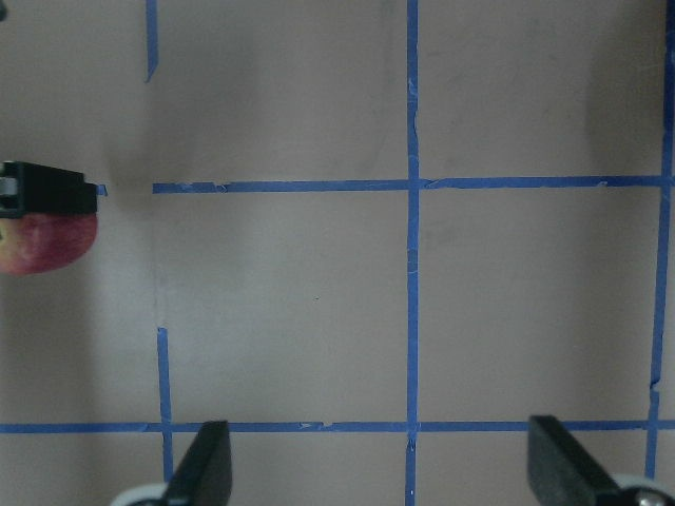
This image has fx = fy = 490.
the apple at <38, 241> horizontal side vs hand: left
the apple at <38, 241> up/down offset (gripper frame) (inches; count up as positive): 1.7
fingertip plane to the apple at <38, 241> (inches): 7.7
